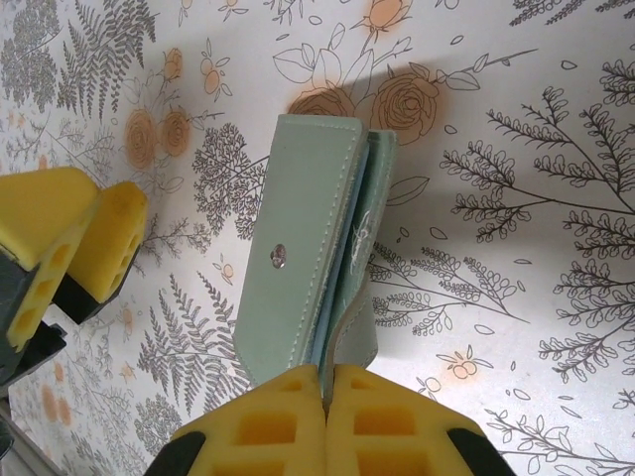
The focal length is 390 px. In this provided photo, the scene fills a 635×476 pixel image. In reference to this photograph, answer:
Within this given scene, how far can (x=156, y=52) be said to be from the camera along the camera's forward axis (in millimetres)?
236

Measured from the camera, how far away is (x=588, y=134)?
0.11m

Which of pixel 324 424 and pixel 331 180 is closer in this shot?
pixel 324 424

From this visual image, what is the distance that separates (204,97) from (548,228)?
0.18 metres

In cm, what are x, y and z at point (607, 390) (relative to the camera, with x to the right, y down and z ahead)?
(8.5, 4.5, 11.4)

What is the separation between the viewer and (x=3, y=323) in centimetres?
11.8

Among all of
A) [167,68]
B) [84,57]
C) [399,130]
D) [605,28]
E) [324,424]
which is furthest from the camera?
[84,57]

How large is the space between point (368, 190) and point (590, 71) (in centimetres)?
7.2

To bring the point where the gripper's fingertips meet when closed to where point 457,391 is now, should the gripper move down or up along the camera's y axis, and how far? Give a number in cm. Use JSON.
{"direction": "down", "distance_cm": 2.1}

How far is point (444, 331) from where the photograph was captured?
0.468ft

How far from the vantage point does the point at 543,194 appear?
0.12 m

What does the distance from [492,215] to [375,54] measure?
0.250ft

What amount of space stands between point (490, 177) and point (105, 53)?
0.910ft

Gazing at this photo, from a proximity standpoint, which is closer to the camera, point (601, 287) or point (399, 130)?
point (601, 287)

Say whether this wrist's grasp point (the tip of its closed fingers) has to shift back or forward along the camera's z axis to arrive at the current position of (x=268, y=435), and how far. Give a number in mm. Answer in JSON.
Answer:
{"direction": "back", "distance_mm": 21}

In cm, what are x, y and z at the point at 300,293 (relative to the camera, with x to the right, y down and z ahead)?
(-0.7, 1.8, 12.5)

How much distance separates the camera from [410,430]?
6.8cm

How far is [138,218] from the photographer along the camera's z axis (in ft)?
0.65

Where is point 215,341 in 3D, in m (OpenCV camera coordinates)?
(-0.061, 0.060, 0.225)

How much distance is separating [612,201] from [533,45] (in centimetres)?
5.3

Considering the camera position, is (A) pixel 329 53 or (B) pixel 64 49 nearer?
(A) pixel 329 53

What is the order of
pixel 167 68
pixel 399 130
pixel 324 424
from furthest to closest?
pixel 167 68
pixel 399 130
pixel 324 424

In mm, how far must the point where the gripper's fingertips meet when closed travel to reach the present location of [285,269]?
48

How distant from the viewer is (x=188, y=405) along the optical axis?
9.80 inches

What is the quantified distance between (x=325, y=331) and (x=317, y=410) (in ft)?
0.18

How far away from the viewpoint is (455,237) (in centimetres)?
13.7

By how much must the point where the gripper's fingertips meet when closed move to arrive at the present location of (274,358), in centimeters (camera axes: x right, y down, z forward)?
(-1.7, 0.6, 4.0)
